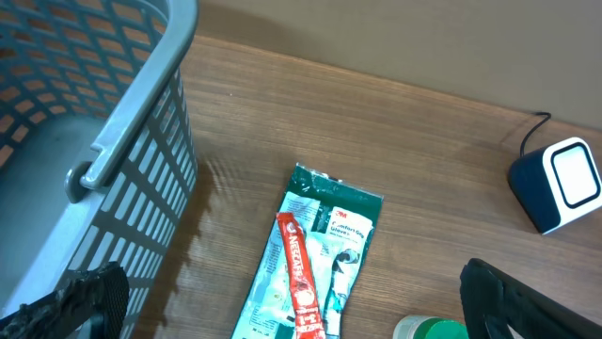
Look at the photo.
Estimate how far the spot at (388, 80) lies from the spot at (216, 105) in the physical scene. Use centimeters.
The distance from the spot at (216, 105) to the spot at (388, 80) is 30.6cm.
At what distance from the camera does the spot at (263, 232) appear? Use centimeters.
Judging by eye, the spot at (263, 232) is 42.5cm from the camera.
Which is the far one, the spot at (385, 298) or the spot at (216, 105)?
Comparing the spot at (216, 105) and the spot at (385, 298), the more distant object is the spot at (216, 105).
Report the depth value at the spot at (301, 261). Use centimeters.
Along the camera's viewing axis, the spot at (301, 261) is 36.6cm out.
How far back from the lens is the spot at (150, 96)? Use centimeters.
The spot at (150, 96) sits 17.8cm from the camera.
Give the depth of the spot at (388, 80) relative to the camera. Use centimeters.
The range from the camera to the spot at (388, 80) is 55.1cm.
What distance is the spot at (254, 185) from the camera at? Use centimeters.
Judging by eye, the spot at (254, 185) is 44.9cm from the camera.
